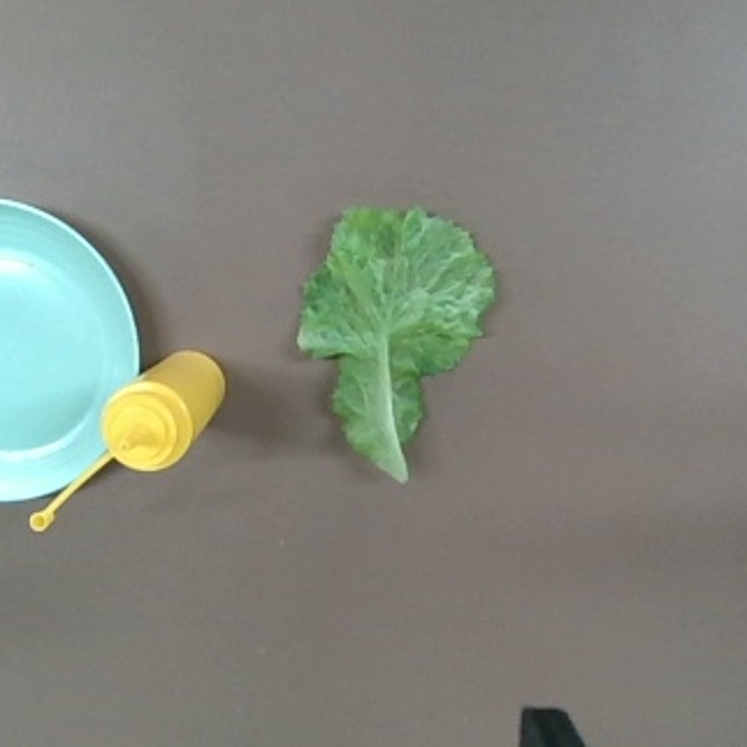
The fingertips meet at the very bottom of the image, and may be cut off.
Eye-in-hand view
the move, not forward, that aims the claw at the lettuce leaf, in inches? Right 2.4 inches, up 2.6 inches.
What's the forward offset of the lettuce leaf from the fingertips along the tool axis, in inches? 16.5 inches.
